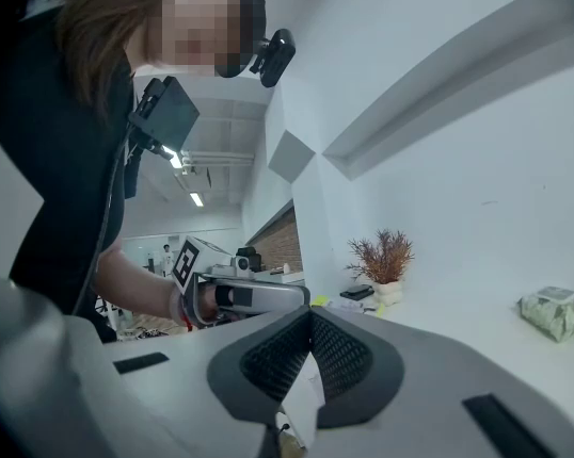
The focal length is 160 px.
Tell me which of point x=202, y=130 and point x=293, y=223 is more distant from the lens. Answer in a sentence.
It would be point x=202, y=130.
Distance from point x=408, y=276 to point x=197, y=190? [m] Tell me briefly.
Close to 5.401 metres.
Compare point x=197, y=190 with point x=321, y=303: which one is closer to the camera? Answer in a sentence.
I'd say point x=321, y=303.
